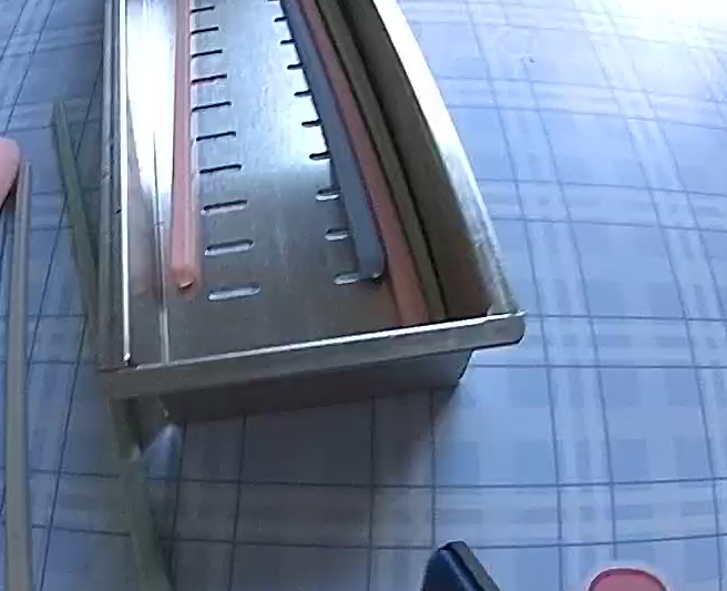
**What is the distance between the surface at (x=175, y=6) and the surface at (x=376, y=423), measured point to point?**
Close to 0.200 meters.

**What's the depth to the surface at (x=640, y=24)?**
About 0.275 meters from the camera.

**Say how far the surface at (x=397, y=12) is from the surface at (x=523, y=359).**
Roughly 0.113 meters.

